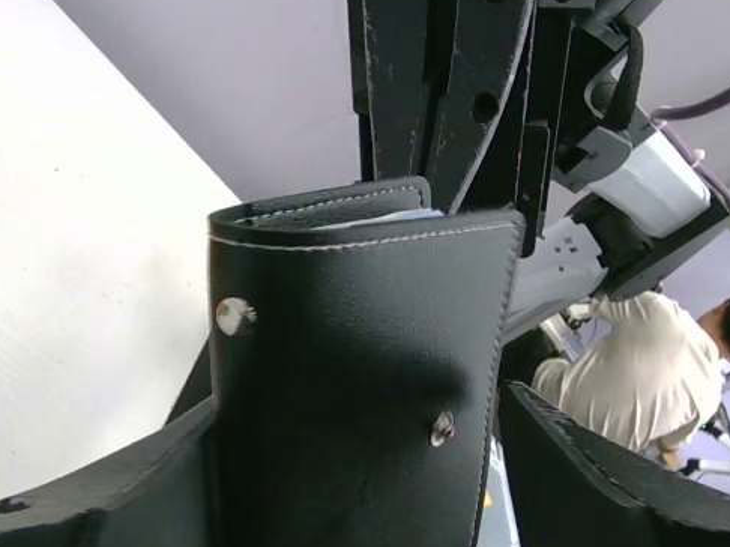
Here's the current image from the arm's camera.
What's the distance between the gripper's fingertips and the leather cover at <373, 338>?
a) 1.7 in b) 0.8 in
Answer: a
